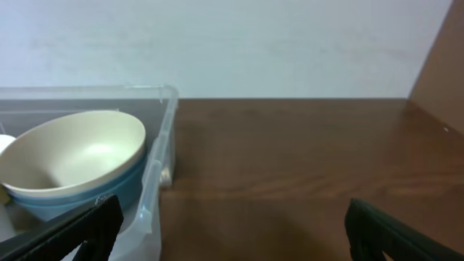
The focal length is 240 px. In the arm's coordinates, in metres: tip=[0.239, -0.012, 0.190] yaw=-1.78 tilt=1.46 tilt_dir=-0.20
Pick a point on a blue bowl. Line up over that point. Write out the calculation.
Blue bowl: at (47, 207)
Spot straight below the gripper: below the image
Gap right in the image ≈ -0.190 m
Gap up in the image ≈ 0.098 m
Image right, in the arm's axes = (cos(yaw), sin(yaw)) = (cos(-1.78), sin(-1.78)) = (-0.208, -0.978)
Image up, in the arm's axes = (-sin(yaw), cos(yaw)) = (0.978, -0.208)
Move = gap right × image right + gap up × image up = -0.190 × (-0.208, -0.978) + 0.098 × (0.978, -0.208) = (0.135, 0.165) m
New position = tip + move = (0.239, -0.012) + (0.135, 0.165) = (0.374, 0.153) m
Length of the move = √(0.135² + 0.165²) = 0.213 m
Lined up to begin with (within 0.02 m)? 0.213 ≥ 0.02, so no
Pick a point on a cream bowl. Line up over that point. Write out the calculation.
Cream bowl: at (76, 151)
Spot straight below the gripper: below the image
Gap right in the image ≈ -0.231 m
Gap up in the image ≈ 0.211 m
Image right, in the arm's axes = (cos(yaw), sin(yaw)) = (cos(-1.78), sin(-1.78)) = (-0.208, -0.978)
Image up, in the arm's axes = (-sin(yaw), cos(yaw)) = (0.978, -0.208)
Move = gap right × image right + gap up × image up = -0.231 × (-0.208, -0.978) + 0.211 × (0.978, -0.208) = (0.254, 0.182) m
New position = tip + move = (0.239, -0.012) + (0.254, 0.182) = (0.493, 0.170) m
Length of the move = √(0.254² + 0.182²) = 0.312 m
Lined up to begin with (within 0.02 m)? 0.312 ≥ 0.02, so no
